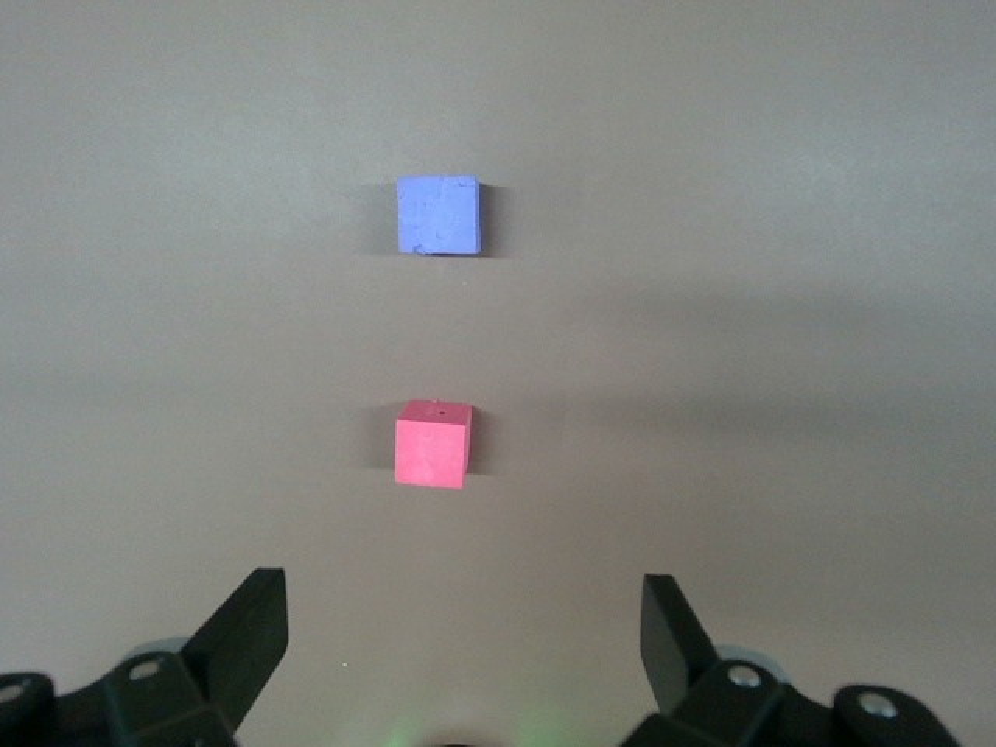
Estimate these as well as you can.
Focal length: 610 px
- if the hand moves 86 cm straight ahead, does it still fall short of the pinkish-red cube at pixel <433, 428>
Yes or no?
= No.
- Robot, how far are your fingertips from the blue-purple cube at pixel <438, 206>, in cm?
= 36.9
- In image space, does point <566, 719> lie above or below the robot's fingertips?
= Below.
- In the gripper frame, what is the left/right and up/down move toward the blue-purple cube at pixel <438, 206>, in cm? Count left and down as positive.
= +4.1, -17.1
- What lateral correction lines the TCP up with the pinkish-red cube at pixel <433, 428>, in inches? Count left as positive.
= +2.0
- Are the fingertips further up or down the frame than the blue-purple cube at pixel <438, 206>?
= Down.
